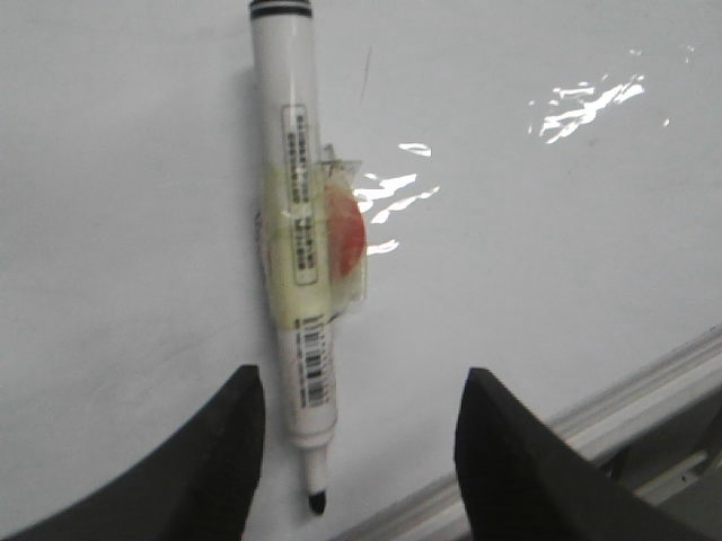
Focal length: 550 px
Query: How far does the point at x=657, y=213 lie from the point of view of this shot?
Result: 0.195m.
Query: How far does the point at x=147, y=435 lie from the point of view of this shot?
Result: 0.155m.
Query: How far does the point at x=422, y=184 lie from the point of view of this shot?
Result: 0.171m.
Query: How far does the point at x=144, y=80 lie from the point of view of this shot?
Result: 0.148m.
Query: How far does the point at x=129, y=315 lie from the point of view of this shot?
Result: 0.152m.
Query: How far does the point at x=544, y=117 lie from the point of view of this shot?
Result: 0.181m.
